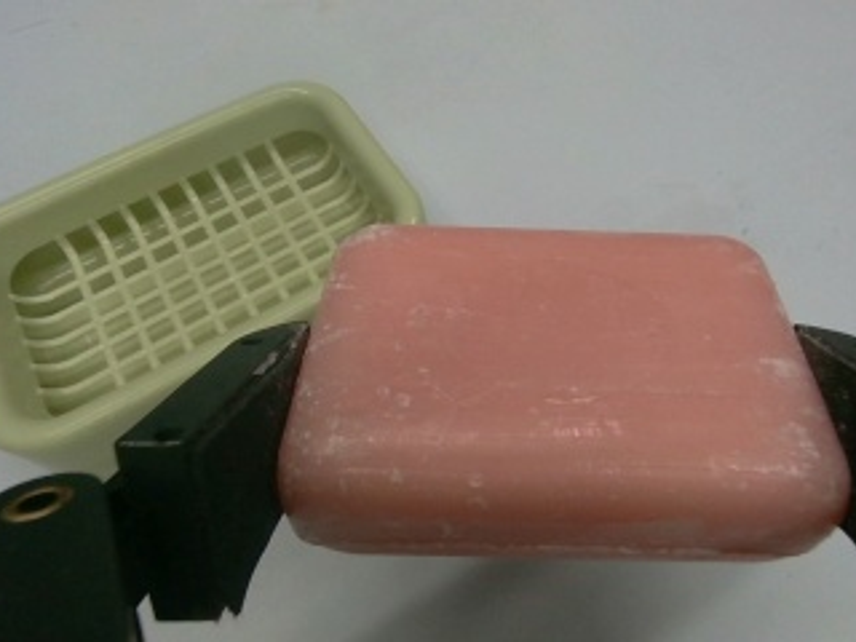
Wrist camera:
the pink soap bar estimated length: 2.8 inches.
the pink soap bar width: 2.0 inches.
